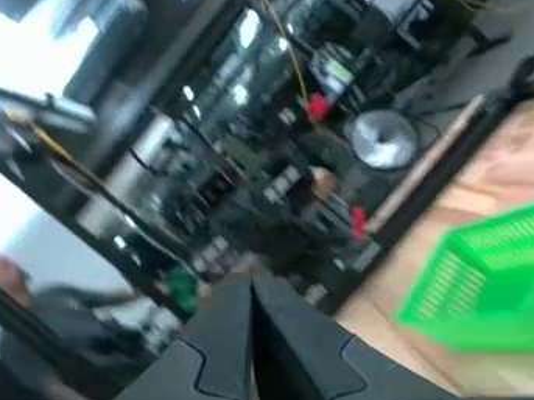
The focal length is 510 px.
How far forward must the end effector still travel before its fingertips draw level with the green bin at (514, 277)? No need to be exact. Don't use digits.
Three hundred seven millimetres.
Lateral shift needed to align the end effector with the green bin at (514, 277)? No need to be exact. Don't use digits.
Two hundred sixty-three millimetres to the right.
